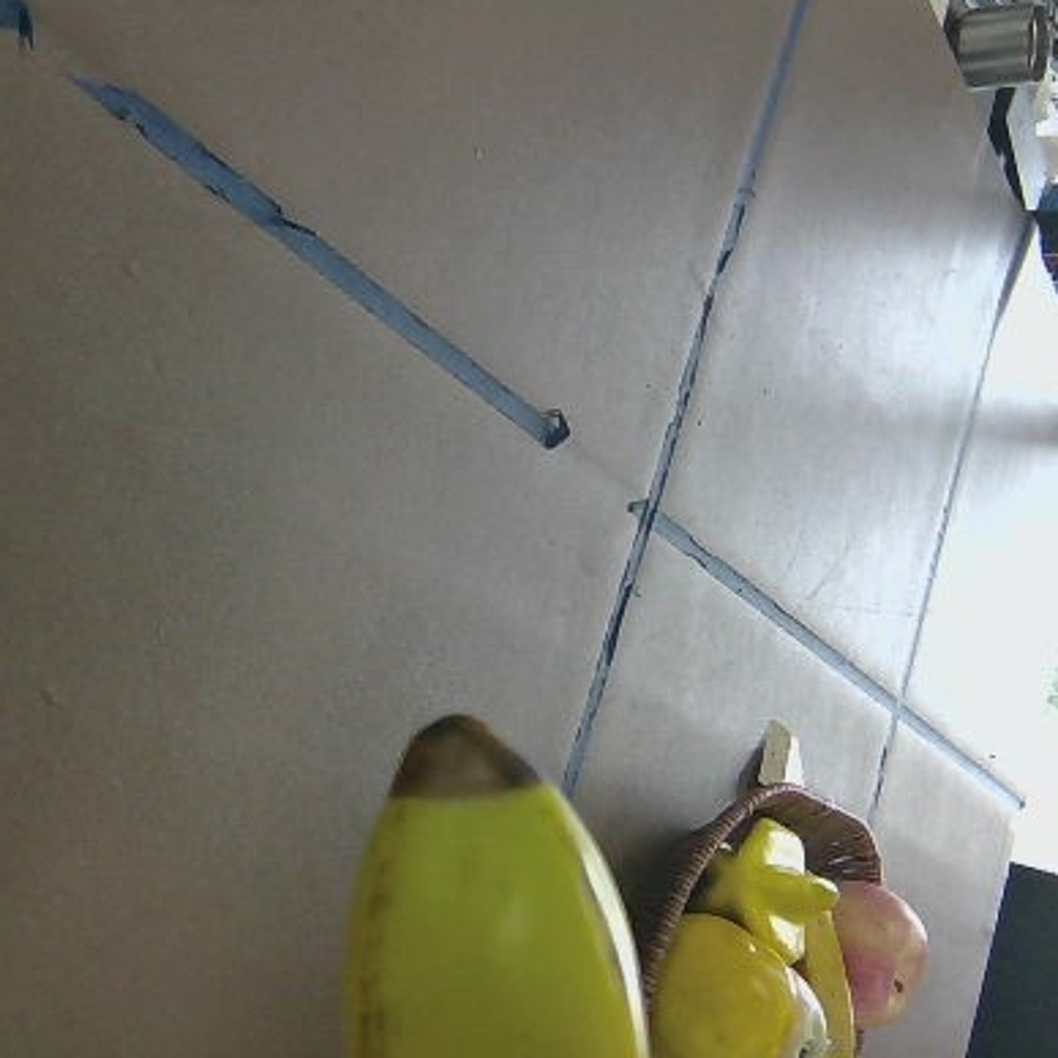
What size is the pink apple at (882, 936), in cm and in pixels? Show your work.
True size ≈ 7.4 cm
Edge pixels: (871, 883), (899, 1014)
Size in pixels = √((899 - 871)² + (1014 - 883)²) = 134 px
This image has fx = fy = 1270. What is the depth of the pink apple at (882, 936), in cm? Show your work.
Depth = focal length × true size / size in pixels = 1270 × 7.4 / 134 = 70.1 cm
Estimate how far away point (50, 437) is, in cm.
35.3
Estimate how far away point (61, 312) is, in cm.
35.2
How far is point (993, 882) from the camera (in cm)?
115.9
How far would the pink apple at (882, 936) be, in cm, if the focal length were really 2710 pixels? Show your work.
Depth = focal length × true size / size in pixels = 2710 × 7.4 / 134 = 149.7 cm
